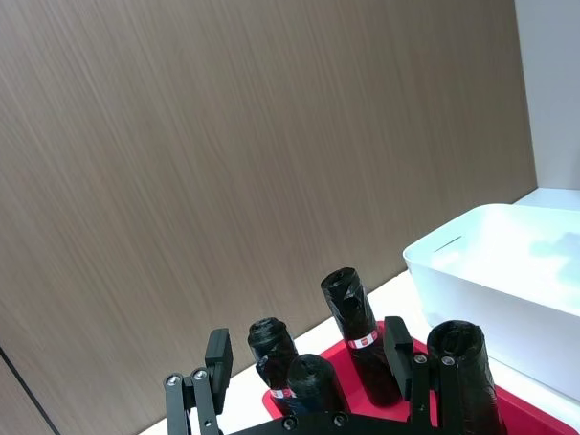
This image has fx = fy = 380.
**Question:** i need the depth for the white box
No need to be exact. Say it as you would aloud.
**Answer:** five hundred ninety millimetres

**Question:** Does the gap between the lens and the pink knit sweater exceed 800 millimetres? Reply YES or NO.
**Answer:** not found

